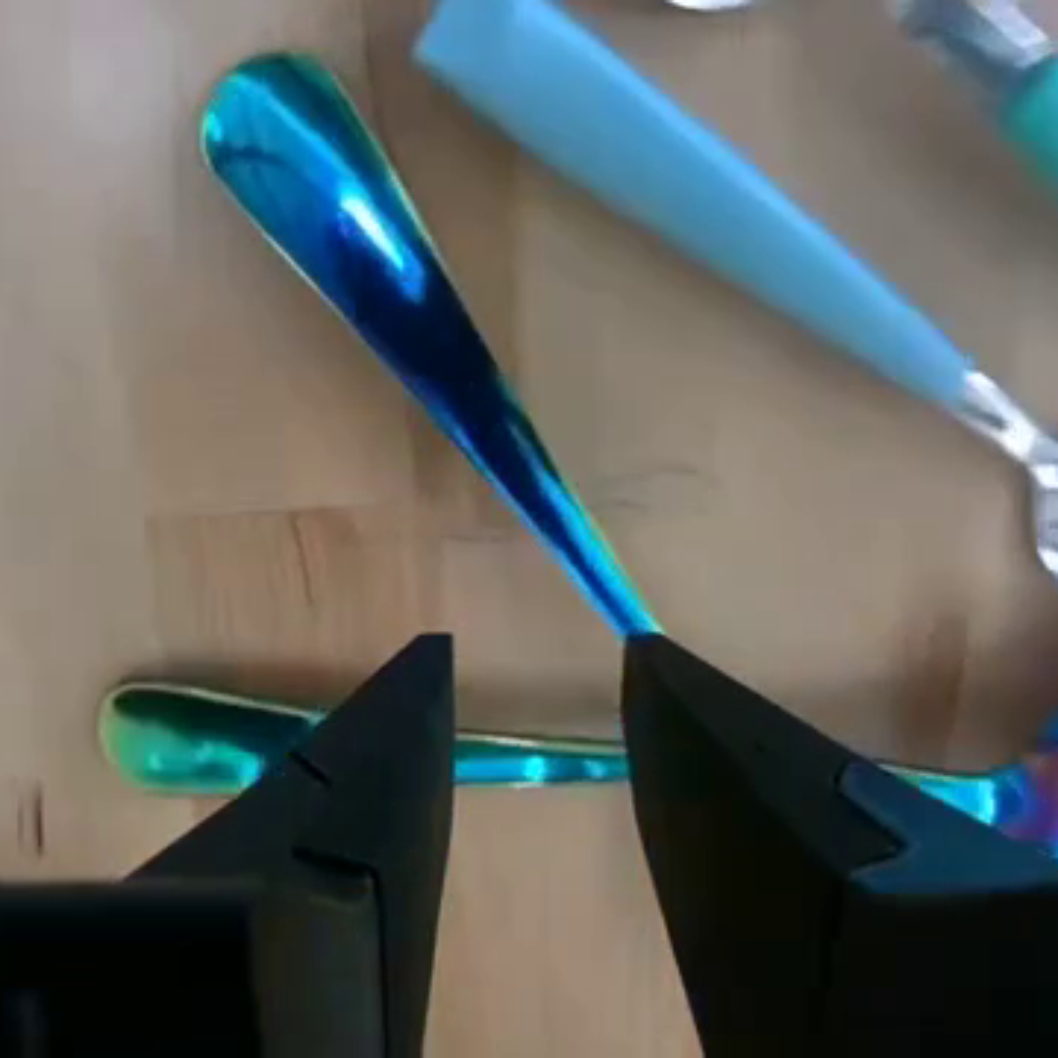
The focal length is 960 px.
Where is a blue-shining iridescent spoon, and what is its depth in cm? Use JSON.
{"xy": [292, 151], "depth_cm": 11.9}
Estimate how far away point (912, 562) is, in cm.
15.5
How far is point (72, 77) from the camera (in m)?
0.12
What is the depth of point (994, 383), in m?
0.14
